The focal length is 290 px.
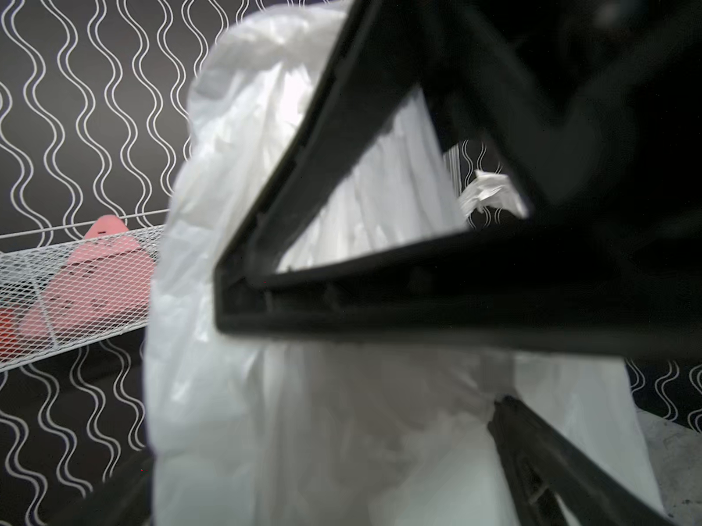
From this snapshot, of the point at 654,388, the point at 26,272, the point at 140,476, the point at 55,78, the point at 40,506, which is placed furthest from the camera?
the point at 654,388

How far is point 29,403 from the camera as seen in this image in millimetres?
415

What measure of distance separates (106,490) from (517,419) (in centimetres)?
9.5

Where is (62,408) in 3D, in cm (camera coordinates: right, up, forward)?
(-39.6, -18.7, 43.0)

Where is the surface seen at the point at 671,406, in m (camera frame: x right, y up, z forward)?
(0.519, -0.218, 0.468)

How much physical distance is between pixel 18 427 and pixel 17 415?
15 millimetres

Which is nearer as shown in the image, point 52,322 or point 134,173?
point 52,322

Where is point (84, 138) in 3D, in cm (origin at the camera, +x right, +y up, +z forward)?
(-36.1, 15.9, 40.5)

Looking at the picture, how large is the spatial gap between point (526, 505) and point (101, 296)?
401 millimetres

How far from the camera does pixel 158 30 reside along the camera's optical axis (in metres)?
0.435

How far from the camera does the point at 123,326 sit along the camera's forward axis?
334 mm

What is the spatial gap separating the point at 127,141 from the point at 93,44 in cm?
12.3

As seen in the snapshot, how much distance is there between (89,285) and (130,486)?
13.59 inches

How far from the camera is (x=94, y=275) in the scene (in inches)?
12.80

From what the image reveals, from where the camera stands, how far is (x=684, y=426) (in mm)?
456

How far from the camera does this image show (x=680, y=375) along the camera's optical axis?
45.6 centimetres

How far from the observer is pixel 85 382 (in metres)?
0.438

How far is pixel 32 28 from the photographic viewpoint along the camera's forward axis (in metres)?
0.373

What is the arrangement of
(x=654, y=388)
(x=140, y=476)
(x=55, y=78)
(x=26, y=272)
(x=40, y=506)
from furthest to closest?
1. (x=654, y=388)
2. (x=40, y=506)
3. (x=55, y=78)
4. (x=26, y=272)
5. (x=140, y=476)

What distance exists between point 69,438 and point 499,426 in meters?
0.590

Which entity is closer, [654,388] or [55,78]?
[55,78]

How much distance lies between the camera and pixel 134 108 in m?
0.427

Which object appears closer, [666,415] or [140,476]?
[140,476]
